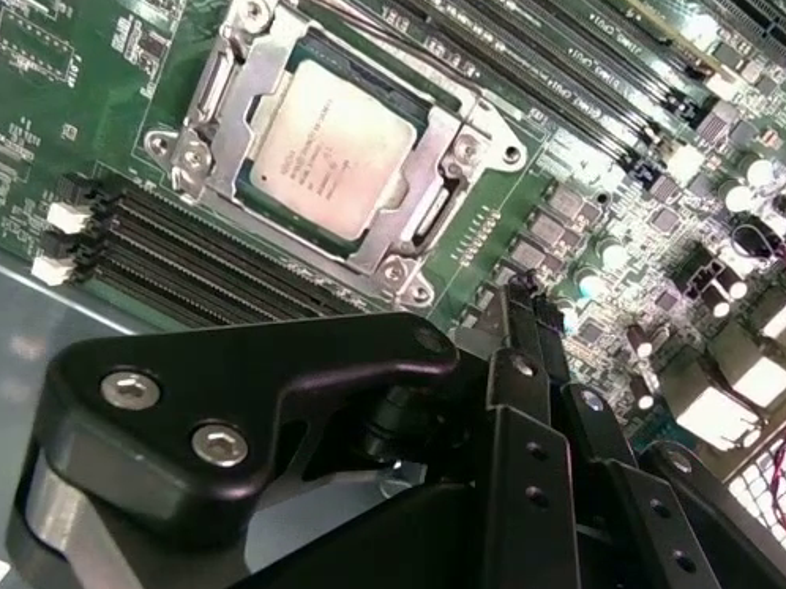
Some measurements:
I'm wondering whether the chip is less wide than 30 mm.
no

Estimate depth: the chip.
around 186 mm

